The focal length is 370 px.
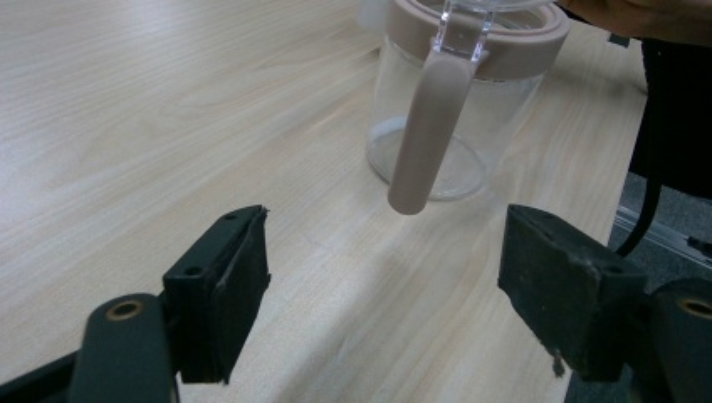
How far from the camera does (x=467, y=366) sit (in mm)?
146

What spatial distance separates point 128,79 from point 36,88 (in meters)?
0.052

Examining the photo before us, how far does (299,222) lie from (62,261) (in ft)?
0.339

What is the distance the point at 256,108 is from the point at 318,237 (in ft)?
0.379

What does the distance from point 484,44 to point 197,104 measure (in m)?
0.187

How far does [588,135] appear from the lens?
10.73 inches

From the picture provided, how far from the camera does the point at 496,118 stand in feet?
0.562

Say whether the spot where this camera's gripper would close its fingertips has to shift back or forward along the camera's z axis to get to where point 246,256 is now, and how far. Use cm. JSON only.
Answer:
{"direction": "back", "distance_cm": 3.3}

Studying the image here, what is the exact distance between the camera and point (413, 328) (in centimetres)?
15.4

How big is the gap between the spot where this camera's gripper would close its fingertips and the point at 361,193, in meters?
0.092

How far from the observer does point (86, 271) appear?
0.506 ft

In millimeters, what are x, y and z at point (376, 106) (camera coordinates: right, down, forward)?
(11, -51, 194)

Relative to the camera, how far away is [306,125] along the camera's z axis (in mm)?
241

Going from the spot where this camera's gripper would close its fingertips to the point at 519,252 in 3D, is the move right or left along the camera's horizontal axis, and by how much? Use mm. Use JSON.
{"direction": "right", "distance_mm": 31}

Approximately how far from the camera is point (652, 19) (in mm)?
255

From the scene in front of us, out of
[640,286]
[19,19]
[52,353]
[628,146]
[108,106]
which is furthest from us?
[19,19]

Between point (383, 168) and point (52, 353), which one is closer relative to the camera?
point (52, 353)

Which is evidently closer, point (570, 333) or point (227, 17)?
point (570, 333)

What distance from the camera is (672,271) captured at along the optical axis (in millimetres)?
911

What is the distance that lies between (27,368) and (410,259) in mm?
154

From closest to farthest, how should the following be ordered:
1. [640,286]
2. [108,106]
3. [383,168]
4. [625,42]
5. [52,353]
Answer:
[640,286] < [52,353] < [383,168] < [108,106] < [625,42]

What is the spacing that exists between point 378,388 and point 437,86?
0.370 ft

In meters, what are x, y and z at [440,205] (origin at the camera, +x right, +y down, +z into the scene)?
(0.048, 0.002, 0.206)

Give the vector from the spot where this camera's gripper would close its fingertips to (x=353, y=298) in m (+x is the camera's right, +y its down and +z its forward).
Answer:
(-0.011, 0.035, 0.047)

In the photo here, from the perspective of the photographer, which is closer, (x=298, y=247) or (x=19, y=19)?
(x=298, y=247)

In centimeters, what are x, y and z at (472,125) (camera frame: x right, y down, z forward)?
(5.4, -3.6, 17.0)

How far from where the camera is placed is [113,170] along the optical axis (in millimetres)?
194
